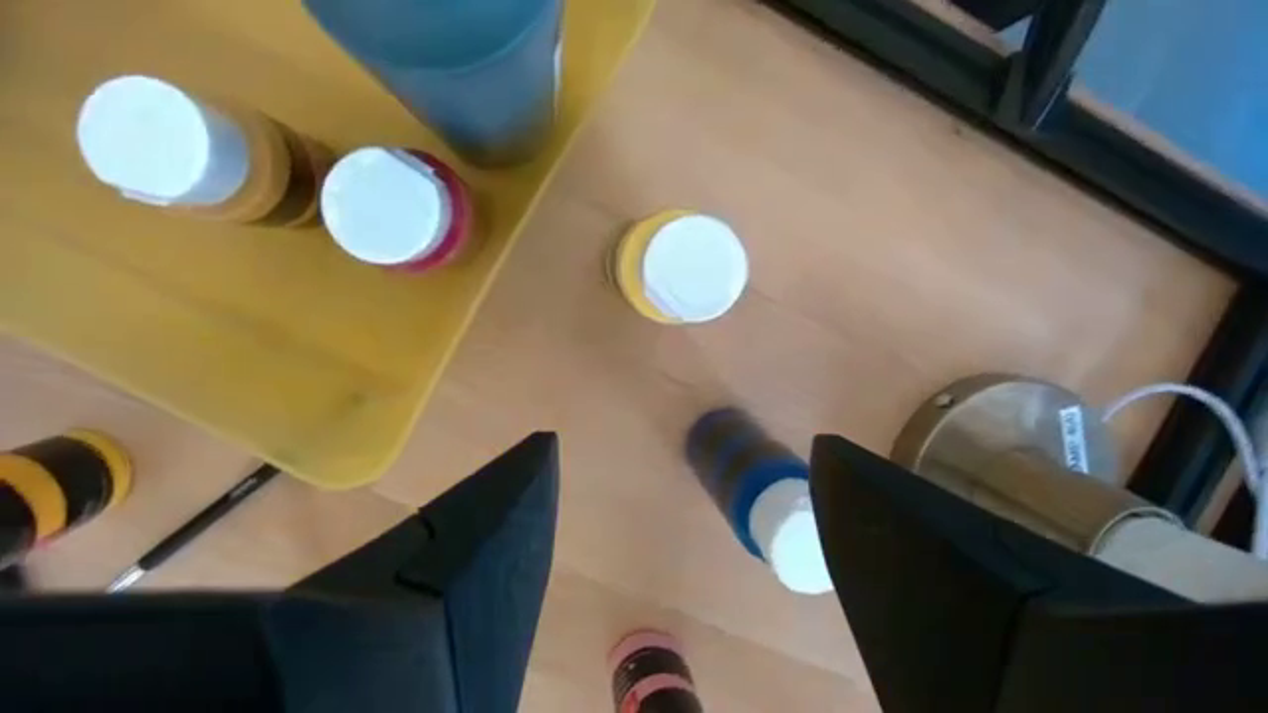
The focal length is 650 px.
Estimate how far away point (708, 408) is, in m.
0.271
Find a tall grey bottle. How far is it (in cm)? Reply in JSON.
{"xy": [460, 70], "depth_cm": 11.6}
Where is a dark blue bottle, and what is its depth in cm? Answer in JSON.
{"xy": [763, 508], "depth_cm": 19.1}
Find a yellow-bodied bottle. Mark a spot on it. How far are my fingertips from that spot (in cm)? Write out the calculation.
Where the fingertips would meet: at (693, 462), depth ≈ 10.9 cm
Yellow-bodied bottle: at (678, 268), depth ≈ 16.1 cm
Ahead = object depth - fingertip depth = 16.1 - 10.9 = 5.2 cm
Right of the fingertips ≈ 0.1 cm
Down from the fingertips ≈ -3.9 cm
Total distance = √(ahead² + right² + down²) = √(5.2² + 0.1² + (-3.9)²) = 6.5 cm
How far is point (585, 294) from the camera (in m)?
0.258
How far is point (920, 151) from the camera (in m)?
0.265
